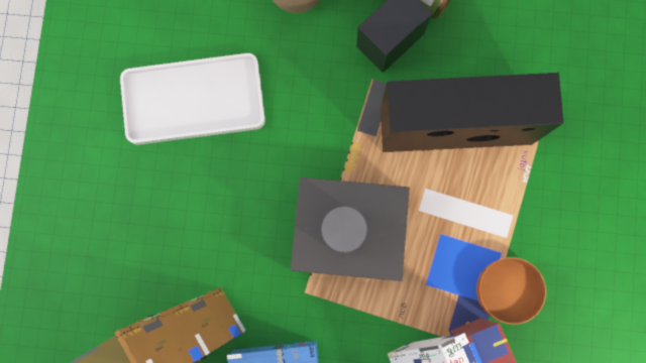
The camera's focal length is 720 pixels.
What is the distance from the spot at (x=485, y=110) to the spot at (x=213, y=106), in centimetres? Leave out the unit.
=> 30.9
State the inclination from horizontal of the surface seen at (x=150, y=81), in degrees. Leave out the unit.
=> 0
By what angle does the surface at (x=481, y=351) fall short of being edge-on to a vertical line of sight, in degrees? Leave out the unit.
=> 90
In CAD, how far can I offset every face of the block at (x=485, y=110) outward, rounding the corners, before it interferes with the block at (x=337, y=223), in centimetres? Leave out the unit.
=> 4.3
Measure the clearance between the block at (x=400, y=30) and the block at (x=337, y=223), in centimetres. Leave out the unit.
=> 13.6
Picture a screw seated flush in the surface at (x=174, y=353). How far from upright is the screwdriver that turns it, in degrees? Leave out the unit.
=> 71
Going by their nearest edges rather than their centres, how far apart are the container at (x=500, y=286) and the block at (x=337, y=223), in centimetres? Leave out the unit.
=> 8.4
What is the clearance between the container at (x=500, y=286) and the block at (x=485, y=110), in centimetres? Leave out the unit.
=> 12.6
